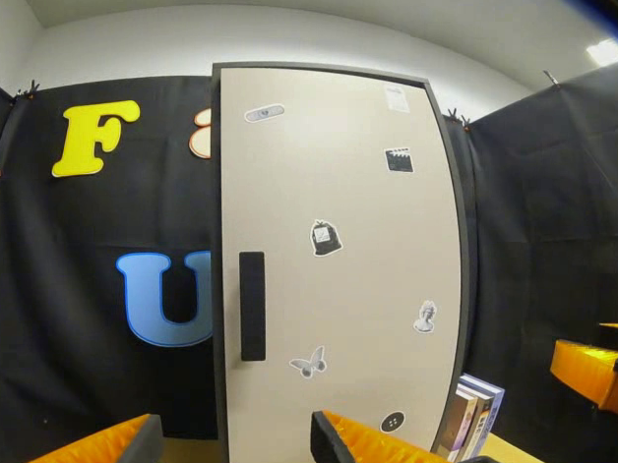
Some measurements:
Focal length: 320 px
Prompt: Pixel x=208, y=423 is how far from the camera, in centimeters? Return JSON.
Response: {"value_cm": 74.5}

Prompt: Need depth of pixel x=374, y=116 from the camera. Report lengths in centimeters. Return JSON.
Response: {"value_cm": 47.6}

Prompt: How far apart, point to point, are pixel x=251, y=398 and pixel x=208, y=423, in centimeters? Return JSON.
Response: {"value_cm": 59.9}

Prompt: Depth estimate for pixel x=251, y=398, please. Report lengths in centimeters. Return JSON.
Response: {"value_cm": 35.5}

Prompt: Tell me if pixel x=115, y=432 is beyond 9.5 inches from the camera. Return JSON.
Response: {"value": false}

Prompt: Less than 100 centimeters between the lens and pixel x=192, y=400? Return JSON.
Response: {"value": true}

